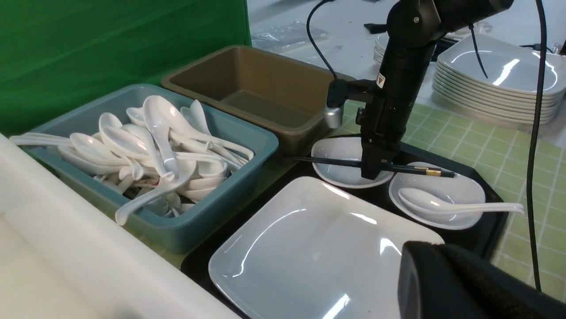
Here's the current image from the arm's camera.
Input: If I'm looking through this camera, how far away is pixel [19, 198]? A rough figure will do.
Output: 45cm or so.
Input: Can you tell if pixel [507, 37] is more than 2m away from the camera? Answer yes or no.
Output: no
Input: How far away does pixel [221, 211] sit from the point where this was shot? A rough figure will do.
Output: Estimated at 52cm.
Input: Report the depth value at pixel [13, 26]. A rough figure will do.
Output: 53cm or so.
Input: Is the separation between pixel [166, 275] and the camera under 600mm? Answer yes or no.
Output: yes
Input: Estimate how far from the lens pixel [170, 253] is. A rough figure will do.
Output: Roughly 51cm.
